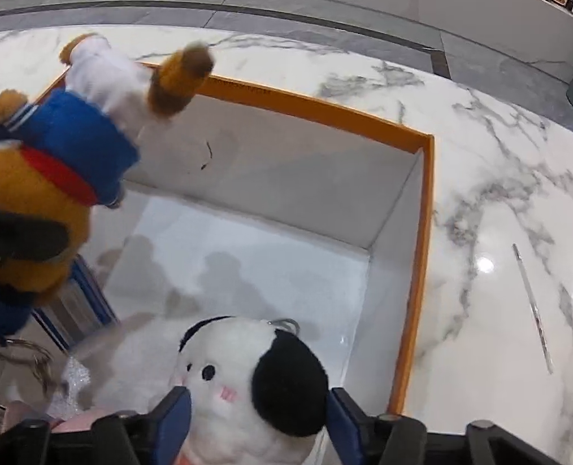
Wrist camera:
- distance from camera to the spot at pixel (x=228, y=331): 0.13m.
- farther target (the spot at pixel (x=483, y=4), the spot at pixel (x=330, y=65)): The spot at pixel (x=483, y=4).
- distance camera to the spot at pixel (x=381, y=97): 0.43m.
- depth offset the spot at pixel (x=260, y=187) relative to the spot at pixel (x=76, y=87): 0.14m.
